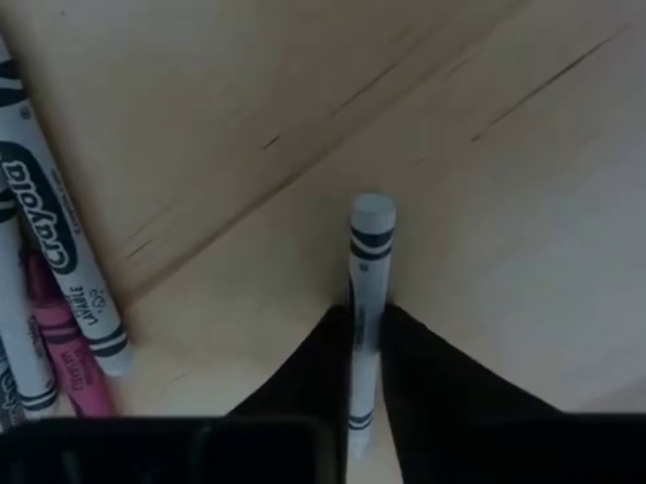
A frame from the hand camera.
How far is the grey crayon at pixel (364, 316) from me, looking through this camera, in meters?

0.105

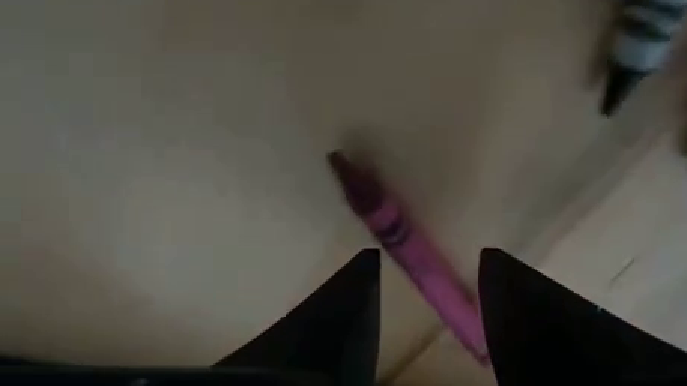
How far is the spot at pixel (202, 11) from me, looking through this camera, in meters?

0.080

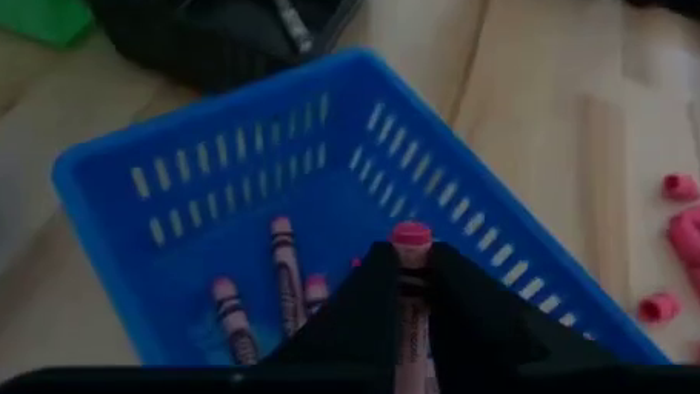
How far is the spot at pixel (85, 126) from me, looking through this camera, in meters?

0.215

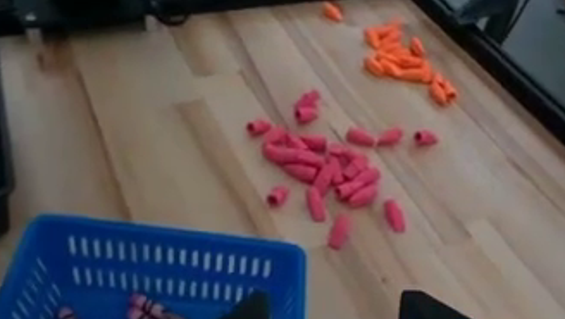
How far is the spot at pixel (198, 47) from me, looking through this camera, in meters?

0.548

